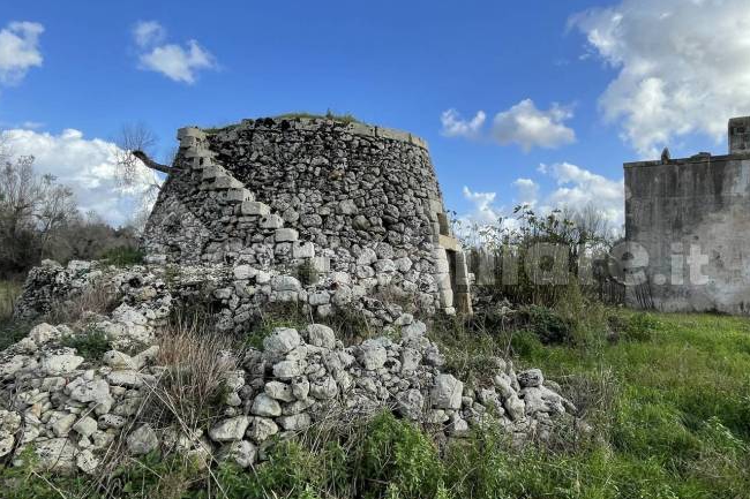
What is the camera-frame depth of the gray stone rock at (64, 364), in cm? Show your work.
Edges: (41, 367), (83, 358)
Physical span across the line of sight ≈ 36.0 cm
Span in pixels = √((83 - 41)² + (367 - 358)²) = 43 px
Focal length ≈ 500 px
Depth = focal length × physical span / span in pixels = 500 × 36.0 / 43 = 418.6 cm
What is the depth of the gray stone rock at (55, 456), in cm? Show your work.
Edges: (35, 452), (75, 452)
Physical span across the line of sight ≈ 26.9 cm
Span in pixels = 75 - 35 = 40 px
Depth = focal length × physical span / span in pixels = 500 × 26.9 / 40 = 336.2 cm
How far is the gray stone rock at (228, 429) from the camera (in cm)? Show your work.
Edges: (208, 433), (249, 424)
Physical span across the line of sight ≈ 30.2 cm
Span in pixels = √((249 - 208)² + (433 - 424)²) = 42 px
Depth = focal length × physical span / span in pixels = 500 × 30.2 / 42 = 359.5 cm
